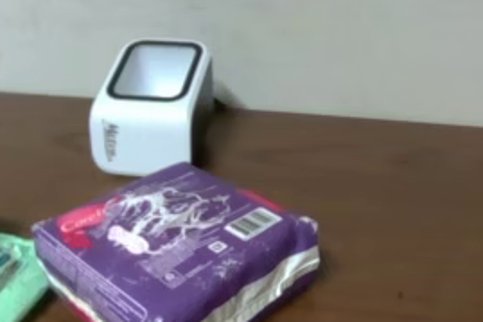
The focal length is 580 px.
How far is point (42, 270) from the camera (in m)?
0.35
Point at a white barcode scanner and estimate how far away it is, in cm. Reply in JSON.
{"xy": [151, 110], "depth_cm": 46.9}
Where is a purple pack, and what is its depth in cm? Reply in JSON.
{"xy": [178, 258], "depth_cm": 30.8}
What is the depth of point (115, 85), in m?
0.49
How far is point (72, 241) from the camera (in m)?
0.32
